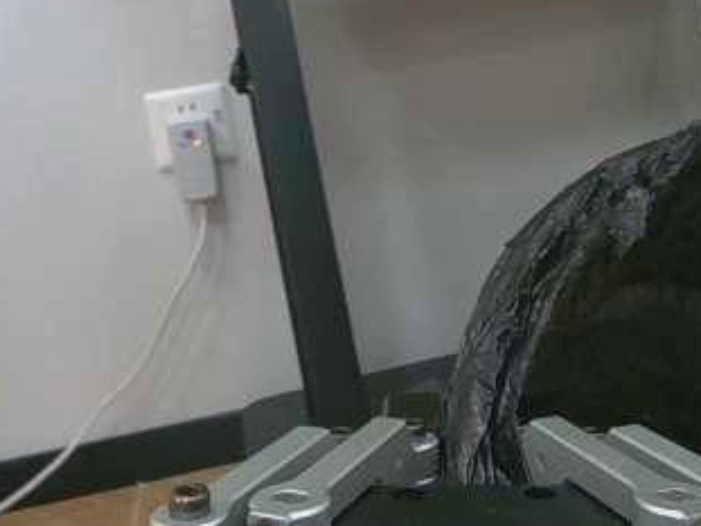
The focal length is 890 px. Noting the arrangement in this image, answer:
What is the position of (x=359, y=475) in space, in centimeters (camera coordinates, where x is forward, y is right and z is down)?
(14.7, 0.2, 3.4)

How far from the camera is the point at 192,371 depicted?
102.7 cm

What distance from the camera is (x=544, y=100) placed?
3.296 ft

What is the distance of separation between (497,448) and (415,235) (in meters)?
0.853

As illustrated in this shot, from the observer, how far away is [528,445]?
0.550 ft

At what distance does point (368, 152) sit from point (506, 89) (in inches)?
6.83

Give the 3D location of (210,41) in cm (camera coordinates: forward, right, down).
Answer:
(95.0, -15.0, -23.7)

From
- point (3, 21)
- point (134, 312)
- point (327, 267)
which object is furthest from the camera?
point (134, 312)

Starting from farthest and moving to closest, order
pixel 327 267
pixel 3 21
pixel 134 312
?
pixel 134 312 > pixel 3 21 > pixel 327 267

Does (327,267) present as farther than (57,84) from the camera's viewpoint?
No

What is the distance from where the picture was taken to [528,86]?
99.9cm

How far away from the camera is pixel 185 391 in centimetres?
103.1

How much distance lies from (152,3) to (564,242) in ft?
2.726

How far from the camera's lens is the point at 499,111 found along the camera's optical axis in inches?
39.43

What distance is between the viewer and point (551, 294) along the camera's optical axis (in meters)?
0.183

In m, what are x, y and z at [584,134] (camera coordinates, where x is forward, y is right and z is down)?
(1.019, 0.274, -0.150)

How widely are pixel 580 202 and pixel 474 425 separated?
0.060 meters

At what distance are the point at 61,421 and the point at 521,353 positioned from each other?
0.928 m

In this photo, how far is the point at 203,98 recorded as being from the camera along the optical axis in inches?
37.67

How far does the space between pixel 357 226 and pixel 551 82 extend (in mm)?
278

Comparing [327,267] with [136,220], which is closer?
[327,267]

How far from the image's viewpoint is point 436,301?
104.0 centimetres
